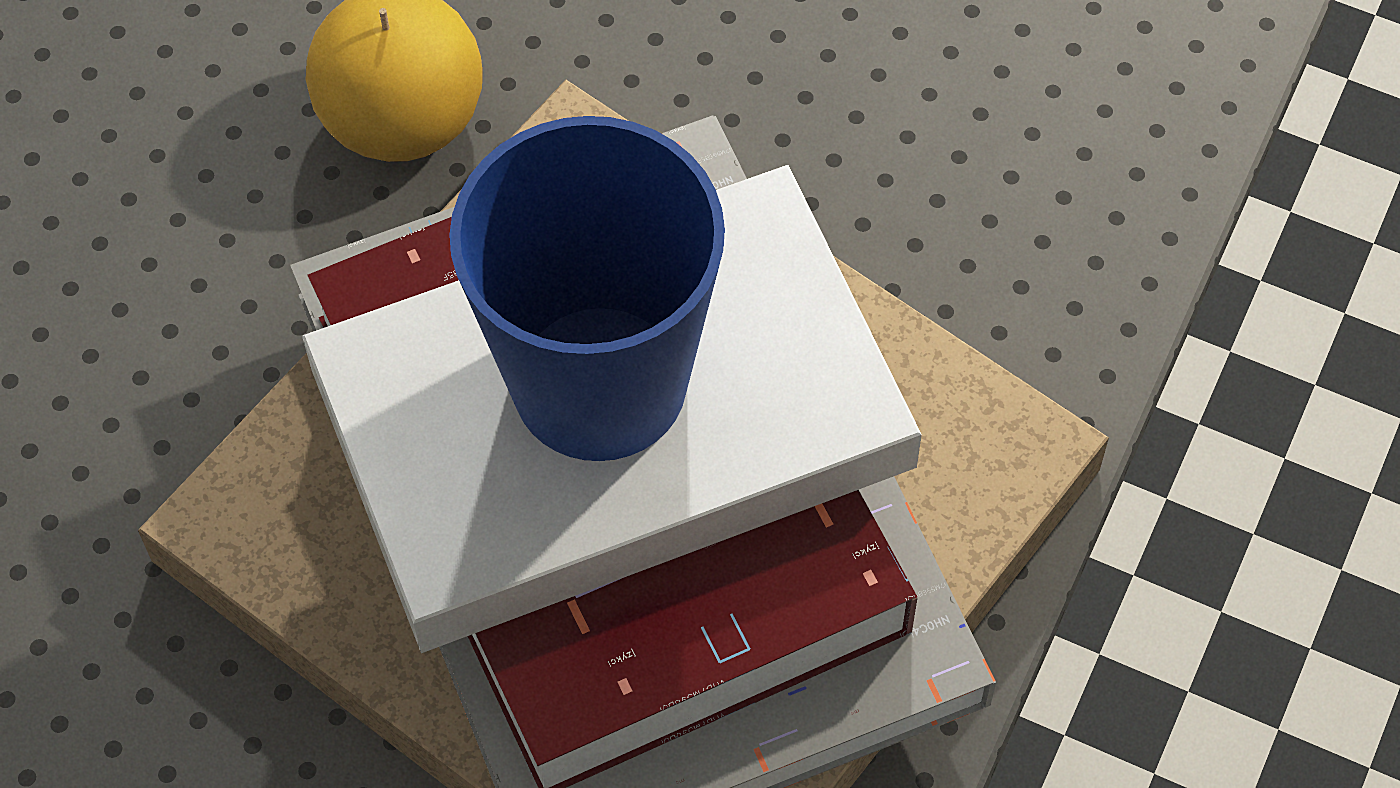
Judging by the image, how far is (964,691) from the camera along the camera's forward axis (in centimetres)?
86.9

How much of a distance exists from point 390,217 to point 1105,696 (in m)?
0.794

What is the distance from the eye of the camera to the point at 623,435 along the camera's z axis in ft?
2.712

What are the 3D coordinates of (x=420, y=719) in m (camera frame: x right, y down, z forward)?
(-0.089, 0.104, 0.889)

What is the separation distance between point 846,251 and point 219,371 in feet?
0.743

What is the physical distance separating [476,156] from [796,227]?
17.9cm

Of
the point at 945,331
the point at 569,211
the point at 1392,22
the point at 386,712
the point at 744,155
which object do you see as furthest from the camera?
the point at 1392,22

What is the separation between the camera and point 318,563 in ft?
2.997

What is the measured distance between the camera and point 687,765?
0.858 m

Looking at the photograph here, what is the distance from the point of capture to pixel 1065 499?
93.2 cm

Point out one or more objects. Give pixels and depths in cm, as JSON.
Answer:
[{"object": "cup", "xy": [590, 275], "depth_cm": 85.0}]

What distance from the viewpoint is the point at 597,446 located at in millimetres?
832

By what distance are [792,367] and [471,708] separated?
14.6 cm

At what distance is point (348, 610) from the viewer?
0.906m

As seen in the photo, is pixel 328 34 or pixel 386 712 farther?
pixel 328 34

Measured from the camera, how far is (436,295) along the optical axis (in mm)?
872

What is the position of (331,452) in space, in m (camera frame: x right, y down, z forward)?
(-0.123, 0.020, 0.932)

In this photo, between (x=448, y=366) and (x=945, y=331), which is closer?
(x=448, y=366)
